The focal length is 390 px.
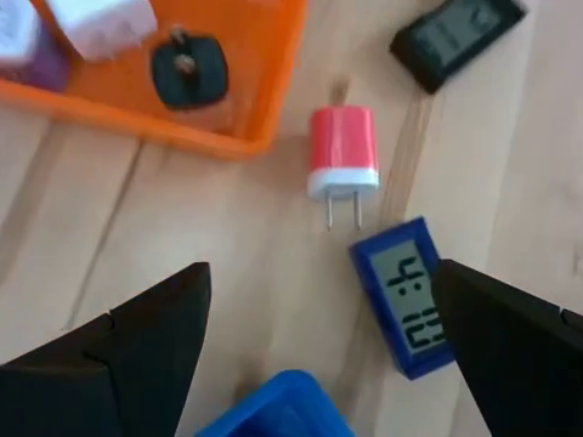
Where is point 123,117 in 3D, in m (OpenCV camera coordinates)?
(-0.058, -0.035, 0.137)

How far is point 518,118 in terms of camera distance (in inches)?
8.36

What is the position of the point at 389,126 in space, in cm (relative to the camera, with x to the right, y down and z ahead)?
(5.1, -4.8, 20.7)

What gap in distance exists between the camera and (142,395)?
0.07 metres

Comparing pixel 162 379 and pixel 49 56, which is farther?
pixel 49 56

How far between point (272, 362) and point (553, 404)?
0.454ft

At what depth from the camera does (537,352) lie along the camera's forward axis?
68 mm

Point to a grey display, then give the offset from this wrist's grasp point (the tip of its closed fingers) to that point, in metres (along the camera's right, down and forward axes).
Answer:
(408,295), offset (0.042, 0.018, 0.072)

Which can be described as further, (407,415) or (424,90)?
(424,90)

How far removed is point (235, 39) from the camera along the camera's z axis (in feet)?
0.67

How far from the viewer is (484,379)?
0.276 feet

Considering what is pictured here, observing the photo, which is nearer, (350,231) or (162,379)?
(162,379)

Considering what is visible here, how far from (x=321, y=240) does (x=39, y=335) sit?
13.8cm

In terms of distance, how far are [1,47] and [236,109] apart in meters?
0.10

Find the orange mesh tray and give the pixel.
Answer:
(248,115)

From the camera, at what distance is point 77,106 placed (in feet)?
0.45

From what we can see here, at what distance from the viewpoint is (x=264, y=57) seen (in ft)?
0.66

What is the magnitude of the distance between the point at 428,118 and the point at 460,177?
36 mm

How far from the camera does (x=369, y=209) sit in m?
0.20
